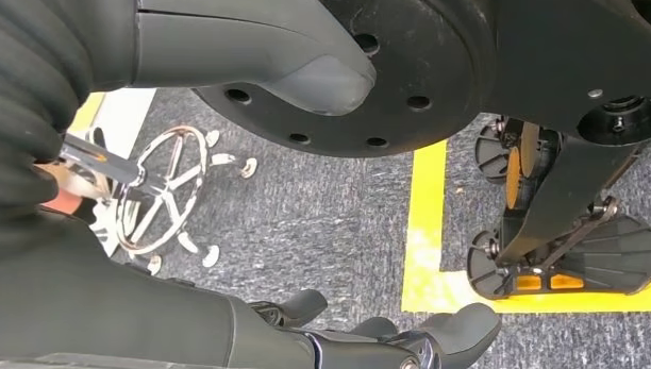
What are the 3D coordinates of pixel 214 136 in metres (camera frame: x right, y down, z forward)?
(-0.319, -0.138, 1.386)

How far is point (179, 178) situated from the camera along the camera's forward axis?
1.346 meters

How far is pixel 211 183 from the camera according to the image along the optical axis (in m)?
1.302

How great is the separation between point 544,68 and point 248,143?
1.101 metres

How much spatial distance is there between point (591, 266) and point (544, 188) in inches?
11.64

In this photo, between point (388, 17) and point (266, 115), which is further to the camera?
point (266, 115)

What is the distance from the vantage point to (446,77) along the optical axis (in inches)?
6.63

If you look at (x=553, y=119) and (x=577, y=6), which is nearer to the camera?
(x=577, y=6)

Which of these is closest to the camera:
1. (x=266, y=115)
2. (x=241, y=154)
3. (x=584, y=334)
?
(x=266, y=115)

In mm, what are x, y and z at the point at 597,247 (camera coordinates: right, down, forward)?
(377, 87, 596)

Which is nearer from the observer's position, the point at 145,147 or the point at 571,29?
the point at 571,29

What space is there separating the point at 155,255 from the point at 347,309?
674 millimetres

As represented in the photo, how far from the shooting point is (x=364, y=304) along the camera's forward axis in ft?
2.784

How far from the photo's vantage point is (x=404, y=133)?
20.3 cm

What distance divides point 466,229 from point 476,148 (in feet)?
0.503

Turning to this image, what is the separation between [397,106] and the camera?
0.606ft

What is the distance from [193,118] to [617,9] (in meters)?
1.423

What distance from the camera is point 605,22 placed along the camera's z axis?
0.196 metres

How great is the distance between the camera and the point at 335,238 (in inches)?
37.73

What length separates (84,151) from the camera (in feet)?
3.604

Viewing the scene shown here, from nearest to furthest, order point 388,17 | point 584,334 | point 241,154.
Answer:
point 388,17
point 584,334
point 241,154

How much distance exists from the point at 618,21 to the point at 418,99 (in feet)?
0.334

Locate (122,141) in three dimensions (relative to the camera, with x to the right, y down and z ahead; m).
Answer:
(-0.660, -0.138, 1.585)
